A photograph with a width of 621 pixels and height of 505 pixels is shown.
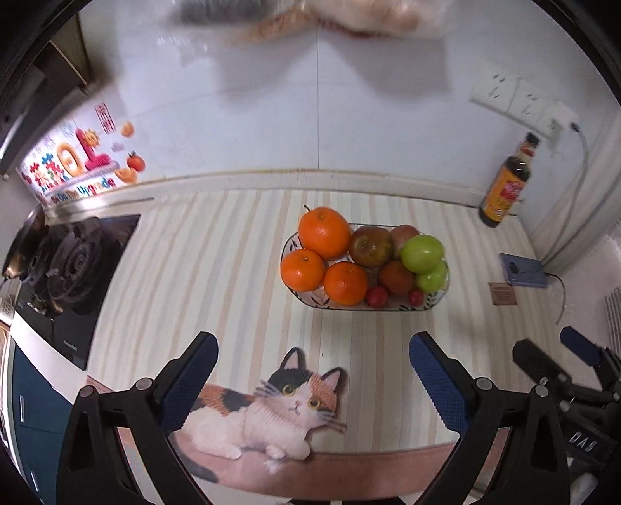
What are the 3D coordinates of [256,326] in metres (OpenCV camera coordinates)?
(-0.086, 0.095, 0.347)

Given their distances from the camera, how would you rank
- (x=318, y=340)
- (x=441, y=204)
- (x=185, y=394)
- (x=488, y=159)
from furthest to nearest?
(x=441, y=204)
(x=488, y=159)
(x=318, y=340)
(x=185, y=394)

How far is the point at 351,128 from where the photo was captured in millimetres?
378

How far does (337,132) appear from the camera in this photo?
387 millimetres

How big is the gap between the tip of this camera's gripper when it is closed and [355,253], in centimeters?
21.6

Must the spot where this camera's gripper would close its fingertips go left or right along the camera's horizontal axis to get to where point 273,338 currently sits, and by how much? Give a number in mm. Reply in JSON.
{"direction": "left", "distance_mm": 57}

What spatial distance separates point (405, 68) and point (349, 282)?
1.150 feet

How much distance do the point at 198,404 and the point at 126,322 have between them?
0.711ft

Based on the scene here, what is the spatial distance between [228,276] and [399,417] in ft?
1.16

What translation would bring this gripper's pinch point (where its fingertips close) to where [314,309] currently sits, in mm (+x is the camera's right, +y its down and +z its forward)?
(3, 35, 230)

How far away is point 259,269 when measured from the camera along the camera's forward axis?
39.9cm

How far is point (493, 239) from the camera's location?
428 mm

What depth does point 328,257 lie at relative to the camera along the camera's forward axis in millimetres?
357

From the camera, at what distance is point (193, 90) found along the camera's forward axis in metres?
0.30

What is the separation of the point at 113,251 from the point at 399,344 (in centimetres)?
63.9

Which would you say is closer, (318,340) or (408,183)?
(318,340)

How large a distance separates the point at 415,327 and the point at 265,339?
0.758ft

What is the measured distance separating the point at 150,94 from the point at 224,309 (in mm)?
436

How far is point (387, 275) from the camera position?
32.7cm

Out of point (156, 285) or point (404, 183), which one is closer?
point (156, 285)

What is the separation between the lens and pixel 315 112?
1.160ft

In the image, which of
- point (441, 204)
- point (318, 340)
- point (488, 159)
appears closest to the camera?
point (318, 340)

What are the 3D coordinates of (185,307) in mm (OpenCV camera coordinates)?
(-217, 74, 362)

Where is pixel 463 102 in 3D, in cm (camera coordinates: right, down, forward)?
(26.4, -28.3, 28.4)

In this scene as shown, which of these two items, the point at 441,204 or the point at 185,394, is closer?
the point at 185,394

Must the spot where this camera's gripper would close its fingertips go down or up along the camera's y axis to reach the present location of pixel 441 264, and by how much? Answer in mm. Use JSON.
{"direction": "up", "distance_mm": 34}

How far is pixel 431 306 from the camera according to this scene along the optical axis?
0.33 m
